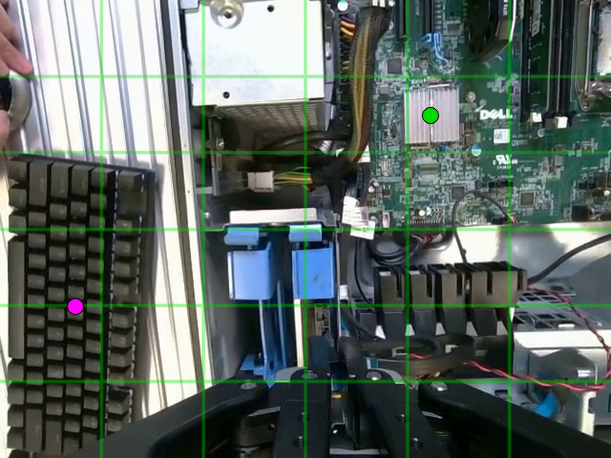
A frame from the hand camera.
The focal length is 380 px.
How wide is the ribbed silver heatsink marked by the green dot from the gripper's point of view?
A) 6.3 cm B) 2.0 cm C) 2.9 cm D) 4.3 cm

D

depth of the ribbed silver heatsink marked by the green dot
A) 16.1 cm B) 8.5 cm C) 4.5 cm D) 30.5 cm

D

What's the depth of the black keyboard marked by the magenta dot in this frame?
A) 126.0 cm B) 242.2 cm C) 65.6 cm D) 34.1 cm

D

